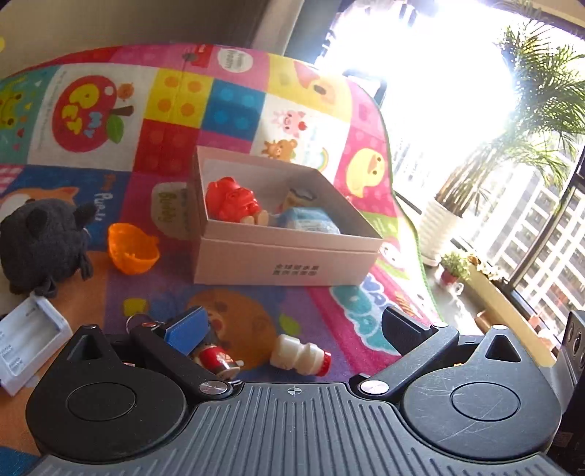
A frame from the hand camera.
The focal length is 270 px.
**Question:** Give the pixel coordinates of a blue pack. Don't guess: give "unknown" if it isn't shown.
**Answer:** (310, 220)

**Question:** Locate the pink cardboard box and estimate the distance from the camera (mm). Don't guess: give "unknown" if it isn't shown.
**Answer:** (289, 253), 251 millimeters

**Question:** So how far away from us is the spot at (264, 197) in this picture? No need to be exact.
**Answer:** 425 millimeters.

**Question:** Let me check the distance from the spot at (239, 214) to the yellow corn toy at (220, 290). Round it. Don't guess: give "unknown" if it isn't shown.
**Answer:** unknown

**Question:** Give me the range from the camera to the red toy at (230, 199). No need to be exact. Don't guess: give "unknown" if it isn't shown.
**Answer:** 295 millimeters.

